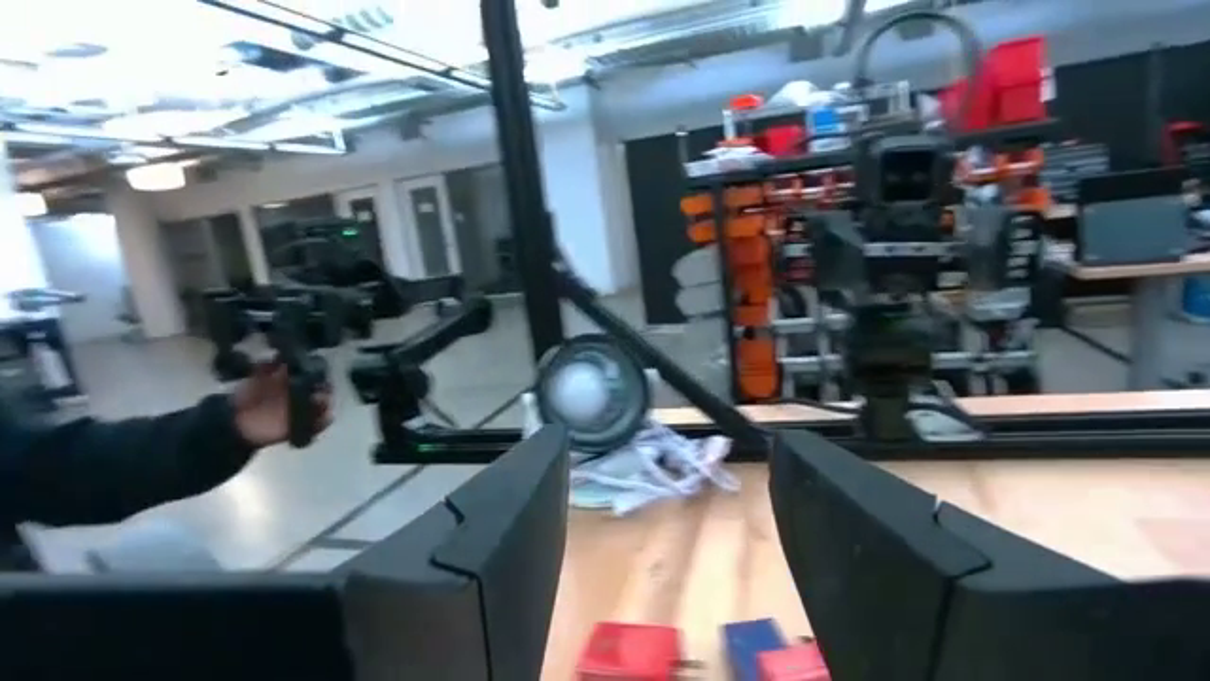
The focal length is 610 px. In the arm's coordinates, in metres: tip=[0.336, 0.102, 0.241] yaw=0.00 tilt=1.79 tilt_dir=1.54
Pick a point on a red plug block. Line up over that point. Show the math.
Red plug block: pixel (632, 651)
Going straight down, the gripper lands: below the image
Gap right in the image ~ -0.023 m
Gap up in the image ~ 0.236 m
Image right, in the arm's axes = (cos(yaw), sin(yaw)) = (cos(0.00), sin(0.00)) = (1.000, 0.000)
Image up, in the arm's axes = (-sin(yaw), cos(yaw)) = (0.000, 1.000)
Move = gap right * image right + gap up * image up = -0.023 * (1.000, 0.000) + 0.236 * (0.000, 1.000) = (-0.023, 0.236) m
Goal = tip + move = (0.336, 0.102) + (-0.023, 0.236) = (0.313, 0.338) m
Length of the move = sqrt((-0.023)**2 + 0.236**2) = 0.237 m
Lined up already (within 0.02 m)? 0.237 >= 0.02, so no
